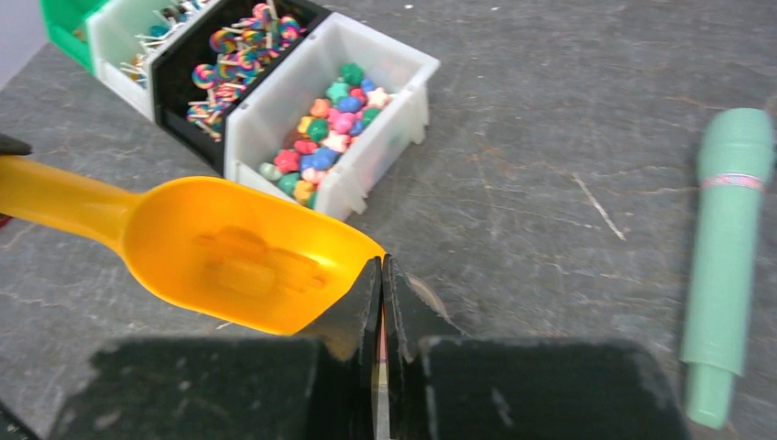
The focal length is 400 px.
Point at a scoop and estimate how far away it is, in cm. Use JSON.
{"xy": [246, 258], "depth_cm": 19.0}
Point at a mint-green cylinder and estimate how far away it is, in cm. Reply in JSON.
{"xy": [738, 146], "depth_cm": 29.2}
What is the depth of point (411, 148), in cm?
38.6
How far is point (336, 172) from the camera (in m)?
0.299
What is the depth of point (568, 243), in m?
0.325
